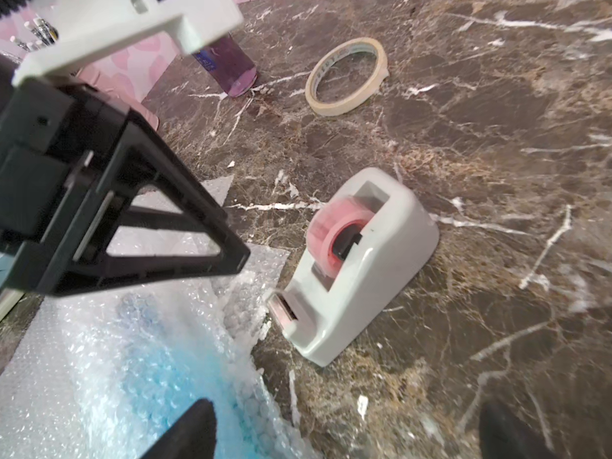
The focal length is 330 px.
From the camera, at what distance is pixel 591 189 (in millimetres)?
176

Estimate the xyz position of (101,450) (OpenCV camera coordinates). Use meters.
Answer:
(-0.114, 0.117, 0.206)

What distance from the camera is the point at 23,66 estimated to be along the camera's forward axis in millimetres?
127

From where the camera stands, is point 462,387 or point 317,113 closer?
point 462,387

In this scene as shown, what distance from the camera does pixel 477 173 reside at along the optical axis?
22.1 cm

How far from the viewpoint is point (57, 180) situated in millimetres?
127

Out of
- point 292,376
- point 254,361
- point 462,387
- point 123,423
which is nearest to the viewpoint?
point 462,387

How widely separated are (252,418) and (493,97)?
0.896ft

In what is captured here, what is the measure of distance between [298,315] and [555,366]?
142mm

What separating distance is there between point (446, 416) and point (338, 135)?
233 millimetres

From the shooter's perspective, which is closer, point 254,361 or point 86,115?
point 86,115

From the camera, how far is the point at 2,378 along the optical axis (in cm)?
45.8

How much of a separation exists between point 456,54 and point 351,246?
0.202 metres

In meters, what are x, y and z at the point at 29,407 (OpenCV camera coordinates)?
(-0.291, 0.177, 0.394)

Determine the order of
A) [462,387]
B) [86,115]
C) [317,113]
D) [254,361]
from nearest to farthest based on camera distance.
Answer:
[86,115] < [462,387] < [254,361] < [317,113]

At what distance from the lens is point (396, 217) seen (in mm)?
192

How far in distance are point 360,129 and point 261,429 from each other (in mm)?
236

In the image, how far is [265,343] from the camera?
0.260m

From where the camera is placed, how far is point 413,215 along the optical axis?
19.4 centimetres

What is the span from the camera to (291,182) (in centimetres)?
32.5

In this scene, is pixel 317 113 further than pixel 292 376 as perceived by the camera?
Yes

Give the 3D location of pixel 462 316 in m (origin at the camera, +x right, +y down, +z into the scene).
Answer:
(0.093, 0.048, 0.188)

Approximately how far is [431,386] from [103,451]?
0.620ft
